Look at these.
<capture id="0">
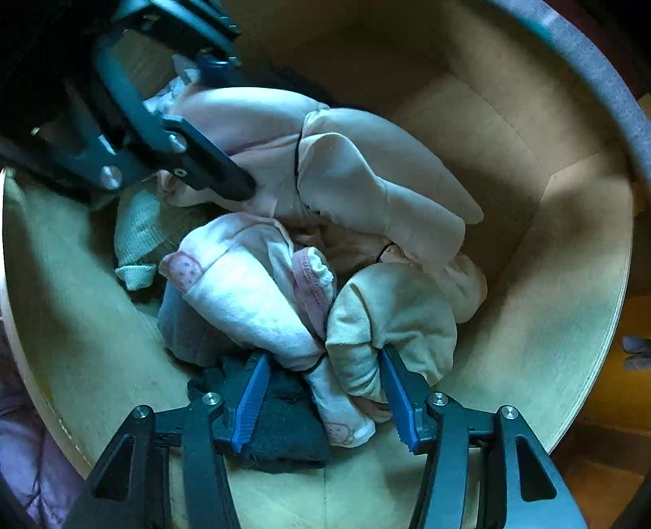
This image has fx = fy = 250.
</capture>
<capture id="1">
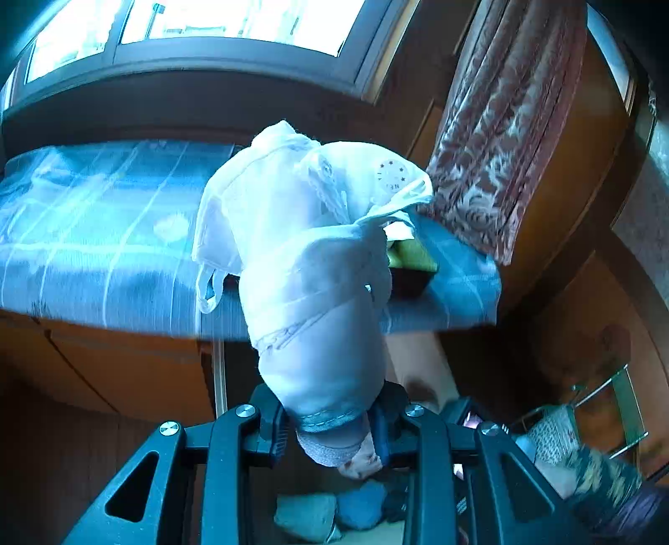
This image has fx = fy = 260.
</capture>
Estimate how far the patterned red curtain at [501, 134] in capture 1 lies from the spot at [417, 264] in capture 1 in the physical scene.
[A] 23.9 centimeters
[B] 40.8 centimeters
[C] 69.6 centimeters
[B]
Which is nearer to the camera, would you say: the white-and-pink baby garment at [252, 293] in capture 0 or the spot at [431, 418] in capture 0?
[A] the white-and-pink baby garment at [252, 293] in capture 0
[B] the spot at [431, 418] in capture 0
[B]
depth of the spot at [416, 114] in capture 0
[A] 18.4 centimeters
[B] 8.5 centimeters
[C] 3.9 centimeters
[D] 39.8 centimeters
[A]
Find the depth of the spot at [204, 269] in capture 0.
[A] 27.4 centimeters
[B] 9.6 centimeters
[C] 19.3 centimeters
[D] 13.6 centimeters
[B]
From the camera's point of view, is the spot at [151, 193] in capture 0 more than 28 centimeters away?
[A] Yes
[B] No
[B]
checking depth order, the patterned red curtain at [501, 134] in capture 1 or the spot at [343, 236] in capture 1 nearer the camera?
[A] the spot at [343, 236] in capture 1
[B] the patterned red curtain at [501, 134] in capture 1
[A]
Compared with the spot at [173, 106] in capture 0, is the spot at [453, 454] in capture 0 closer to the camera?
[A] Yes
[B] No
[A]
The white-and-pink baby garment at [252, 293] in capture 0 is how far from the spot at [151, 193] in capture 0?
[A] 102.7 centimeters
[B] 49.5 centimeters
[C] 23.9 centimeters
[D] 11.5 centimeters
[D]
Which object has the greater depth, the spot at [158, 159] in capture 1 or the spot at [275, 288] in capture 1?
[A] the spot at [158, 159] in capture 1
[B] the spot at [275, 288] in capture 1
[A]
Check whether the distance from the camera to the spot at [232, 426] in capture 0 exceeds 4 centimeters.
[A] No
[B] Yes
[B]
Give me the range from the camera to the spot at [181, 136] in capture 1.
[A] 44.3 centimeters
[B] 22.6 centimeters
[A]
